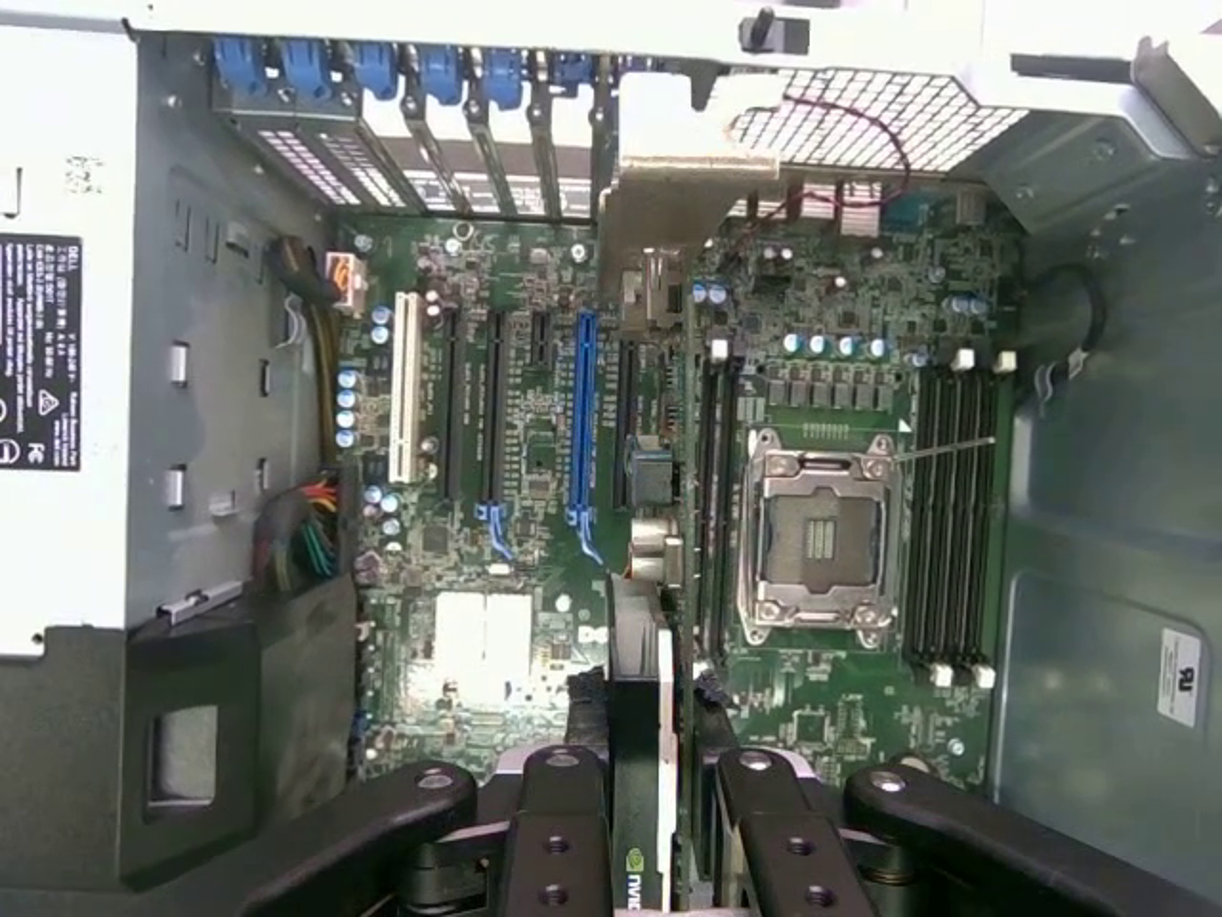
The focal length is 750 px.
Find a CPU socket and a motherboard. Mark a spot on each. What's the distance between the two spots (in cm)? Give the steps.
CPU socket: at (816, 507), depth ≈ 35.5 cm
Motherboard: at (787, 459), depth ≈ 35.4 cm
Offset in the image plane ≈ 2.6 cm
Depth offset = 35.5 - 35.4 = 0.1 cm
Straight-line distance = √(offset in the image plane² + depth offset²) = √(2.6² + 0.1²) = 2.6 cm
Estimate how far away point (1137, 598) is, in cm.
27.2
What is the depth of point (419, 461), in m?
0.348
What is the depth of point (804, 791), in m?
0.102
